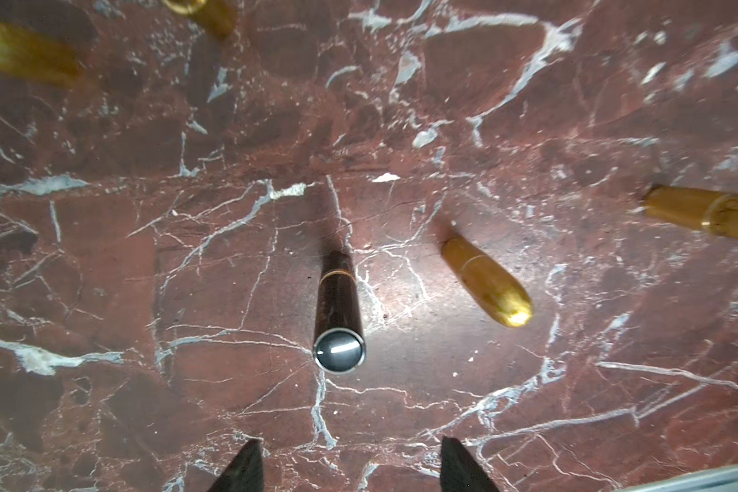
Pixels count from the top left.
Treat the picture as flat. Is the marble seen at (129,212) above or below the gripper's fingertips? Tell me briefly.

In the picture, the marble seen at (129,212) is above the gripper's fingertips.

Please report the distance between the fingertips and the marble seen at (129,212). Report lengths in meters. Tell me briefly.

The Euclidean distance from the gripper fingertips to the marble seen at (129,212) is 0.169 meters.

